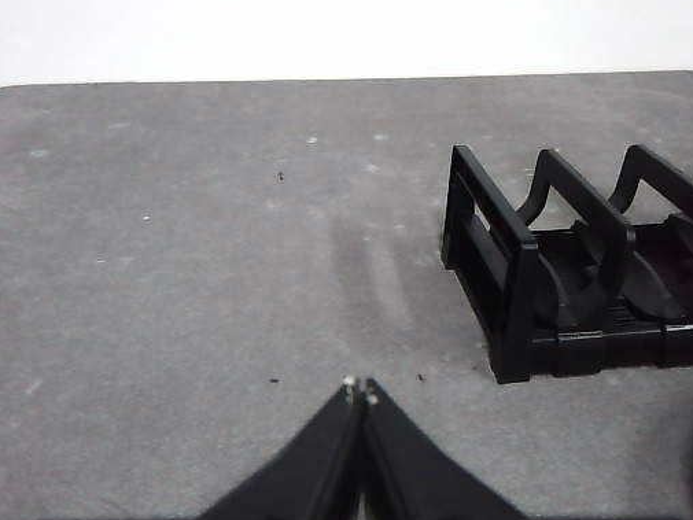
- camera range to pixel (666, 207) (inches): 18.4
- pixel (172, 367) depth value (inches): 12.5
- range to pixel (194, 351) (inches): 12.9
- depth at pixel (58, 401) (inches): 11.7
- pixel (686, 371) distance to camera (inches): 12.3
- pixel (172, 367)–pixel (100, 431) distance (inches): 1.9
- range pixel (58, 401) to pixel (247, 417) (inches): 3.6
